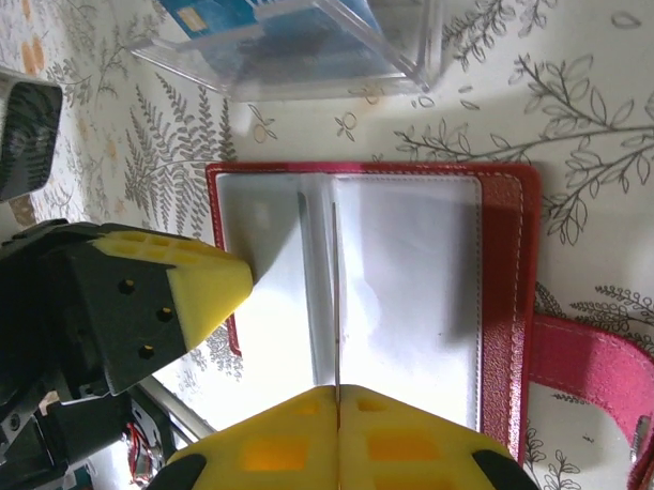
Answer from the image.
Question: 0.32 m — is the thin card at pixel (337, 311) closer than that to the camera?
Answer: yes

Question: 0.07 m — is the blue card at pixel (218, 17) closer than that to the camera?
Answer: no

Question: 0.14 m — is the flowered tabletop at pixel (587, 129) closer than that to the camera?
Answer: yes

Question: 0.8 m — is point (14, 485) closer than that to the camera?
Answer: yes

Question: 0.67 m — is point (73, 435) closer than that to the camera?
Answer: yes

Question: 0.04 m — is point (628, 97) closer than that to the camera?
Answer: no

